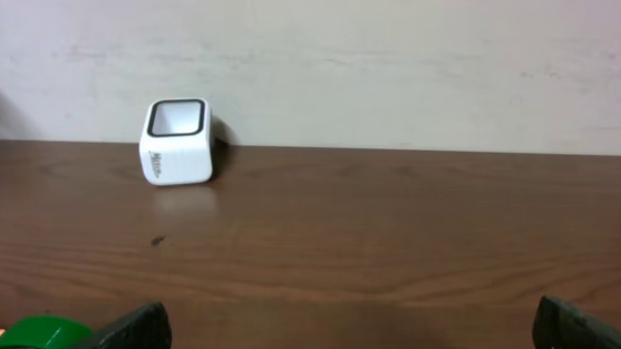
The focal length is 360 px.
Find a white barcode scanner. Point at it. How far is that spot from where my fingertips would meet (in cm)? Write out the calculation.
Where the fingertips would meet: pixel (344, 332), depth ≈ 9.5 cm
White barcode scanner: pixel (176, 135), depth ≈ 47.6 cm
Ahead = object depth - fingertip depth = 47.6 - 9.5 = 38.1 cm
Right of the fingertips ≈ -22.3 cm
Down from the fingertips ≈ -11.9 cm
Straight-line distance = √(ahead² + right² + down²) = √(38.1² + (-22.3)² + (-11.9)²) = 45.7 cm
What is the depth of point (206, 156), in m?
0.48
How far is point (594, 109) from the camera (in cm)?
57.3
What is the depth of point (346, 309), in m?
0.31
